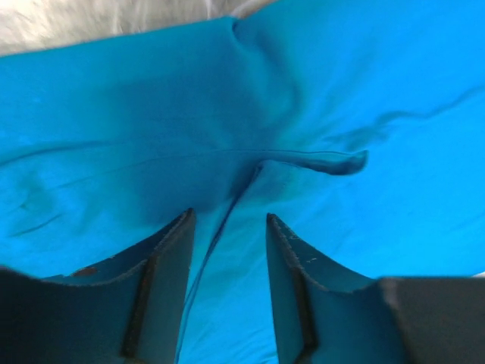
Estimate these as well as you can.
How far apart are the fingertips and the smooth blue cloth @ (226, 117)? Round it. I'd put it at 2 inches.
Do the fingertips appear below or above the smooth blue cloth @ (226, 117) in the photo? In the photo, the fingertips are below the smooth blue cloth @ (226, 117).
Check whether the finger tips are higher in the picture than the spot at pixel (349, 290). Yes.
